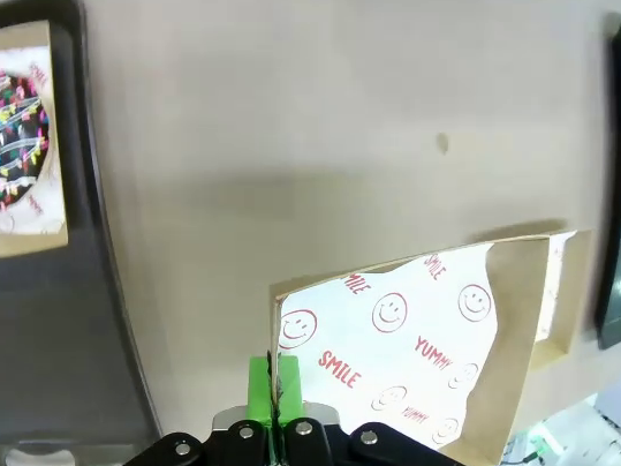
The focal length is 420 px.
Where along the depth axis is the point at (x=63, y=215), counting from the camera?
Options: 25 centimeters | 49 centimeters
25 centimeters
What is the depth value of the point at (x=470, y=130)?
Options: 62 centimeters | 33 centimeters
33 centimeters
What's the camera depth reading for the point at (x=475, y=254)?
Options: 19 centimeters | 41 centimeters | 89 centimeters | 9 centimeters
19 centimeters
